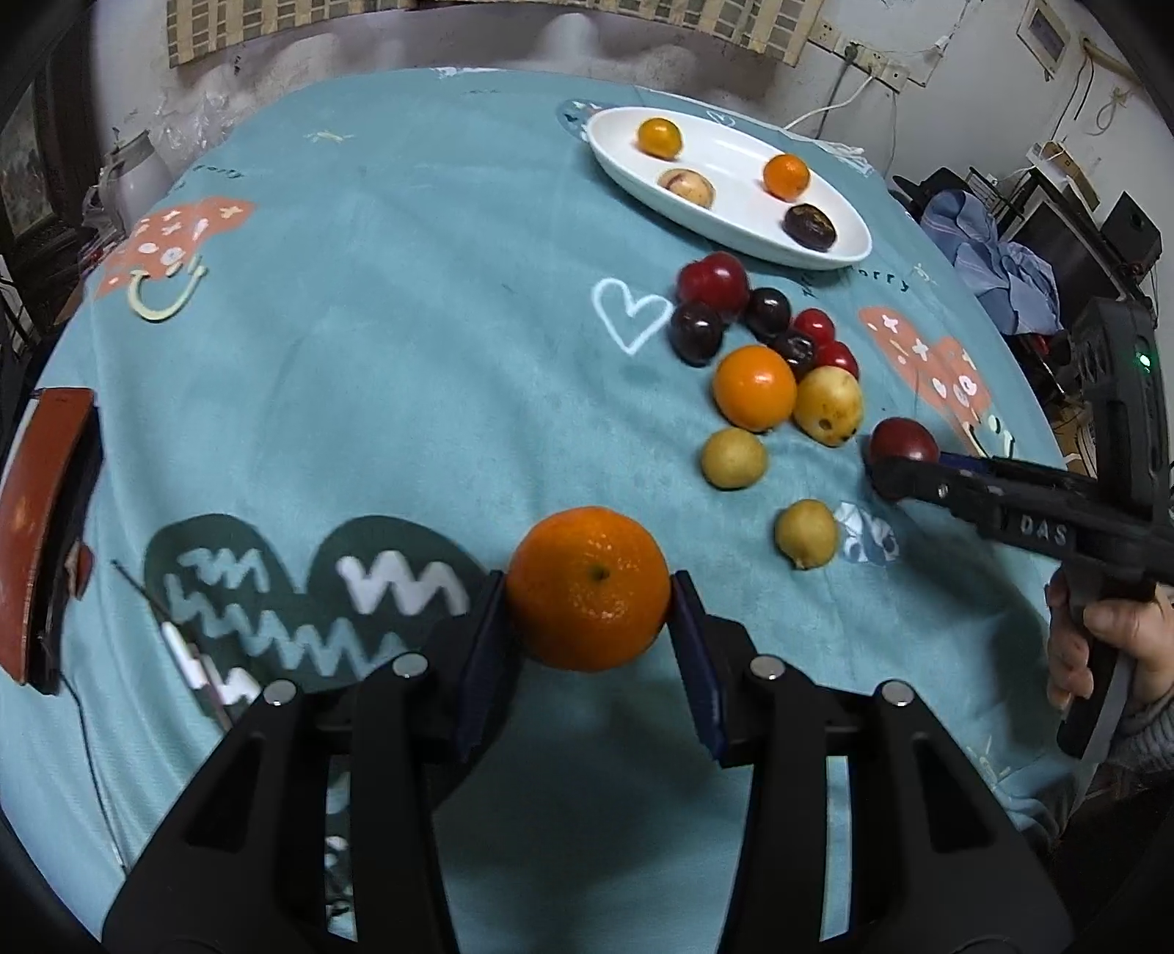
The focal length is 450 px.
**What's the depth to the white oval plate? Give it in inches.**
The estimated depth of the white oval plate from the camera is 14.0 inches.

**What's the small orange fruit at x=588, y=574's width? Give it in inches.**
The small orange fruit at x=588, y=574 is approximately 1.6 inches in width.

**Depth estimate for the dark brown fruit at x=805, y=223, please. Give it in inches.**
The dark brown fruit at x=805, y=223 lies at roughly 11.3 inches from the camera.

